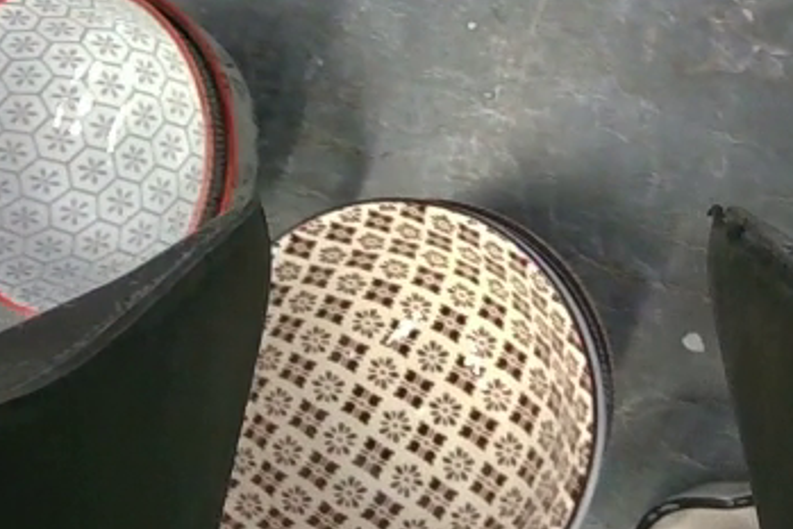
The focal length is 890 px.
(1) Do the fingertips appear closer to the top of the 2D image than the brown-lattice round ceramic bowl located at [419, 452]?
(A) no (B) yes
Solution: (B)
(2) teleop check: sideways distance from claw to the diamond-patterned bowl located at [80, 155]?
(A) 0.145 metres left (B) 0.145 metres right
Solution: (A)
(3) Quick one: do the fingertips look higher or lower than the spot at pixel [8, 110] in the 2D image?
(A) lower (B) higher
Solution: (A)
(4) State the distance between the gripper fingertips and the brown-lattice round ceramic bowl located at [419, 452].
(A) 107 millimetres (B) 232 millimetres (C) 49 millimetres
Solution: (A)
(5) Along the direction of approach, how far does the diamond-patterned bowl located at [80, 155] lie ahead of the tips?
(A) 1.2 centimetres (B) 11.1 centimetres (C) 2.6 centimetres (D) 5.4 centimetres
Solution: (B)
